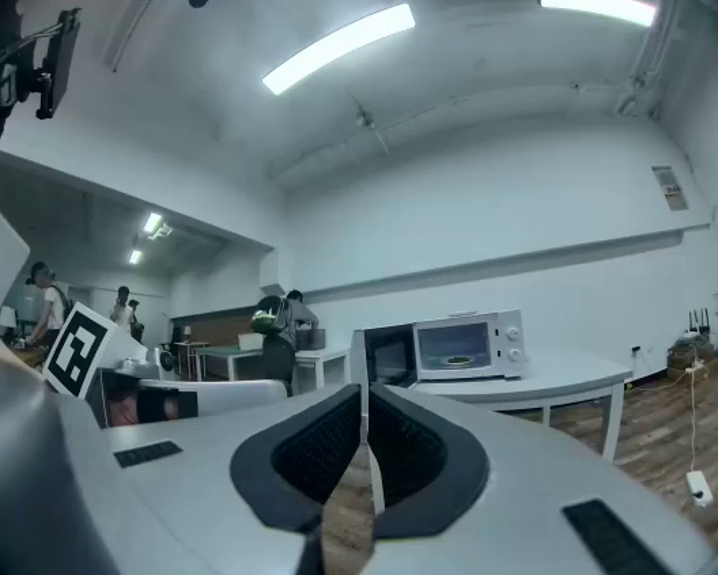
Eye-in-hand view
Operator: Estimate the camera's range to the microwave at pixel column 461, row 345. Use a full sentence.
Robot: The distance from the camera to the microwave at pixel column 461, row 345 comes out to 3.1 ft.
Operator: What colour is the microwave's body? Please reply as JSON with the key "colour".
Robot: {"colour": "white"}
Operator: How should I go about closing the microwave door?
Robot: Push the open door gently round on its hinge until it shuts, keeping fingers clear of the edge.
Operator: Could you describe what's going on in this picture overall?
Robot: A gripper with dark, ridged fingers points into a bright room with pale walls and a wood-look floor. An appliance with an open door stands on a table ahead, and a few people are over on the left among other tables. Long lights glow on the ceiling.
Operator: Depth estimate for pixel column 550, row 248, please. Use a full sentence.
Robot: The camera is separated from pixel column 550, row 248 by 4.5 ft.
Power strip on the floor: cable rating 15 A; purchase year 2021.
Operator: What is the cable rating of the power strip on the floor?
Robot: 15 A
